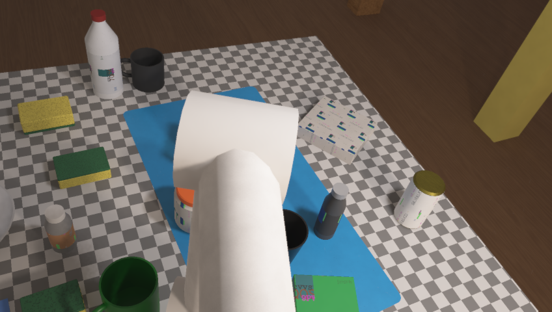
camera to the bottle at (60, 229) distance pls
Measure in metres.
0.780 m
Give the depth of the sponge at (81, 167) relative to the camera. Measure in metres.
0.923 m
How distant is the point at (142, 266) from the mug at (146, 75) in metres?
0.529 m
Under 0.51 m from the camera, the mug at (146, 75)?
no
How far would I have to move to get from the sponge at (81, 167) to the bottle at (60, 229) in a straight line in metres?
0.177 m
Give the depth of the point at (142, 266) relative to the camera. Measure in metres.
0.748 m
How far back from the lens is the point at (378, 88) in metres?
2.555 m
